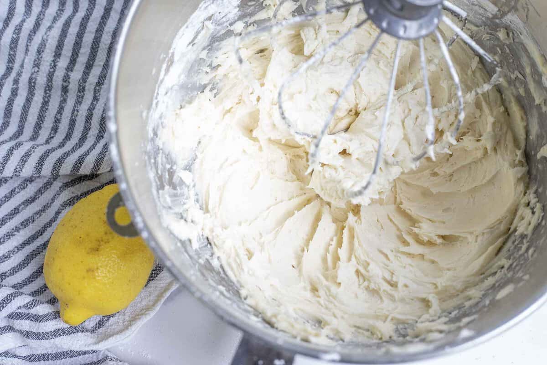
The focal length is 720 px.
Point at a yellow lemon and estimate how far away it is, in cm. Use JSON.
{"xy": [94, 261], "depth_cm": 46.5}
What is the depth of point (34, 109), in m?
0.546
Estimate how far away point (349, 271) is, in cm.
47.3
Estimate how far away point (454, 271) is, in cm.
46.3
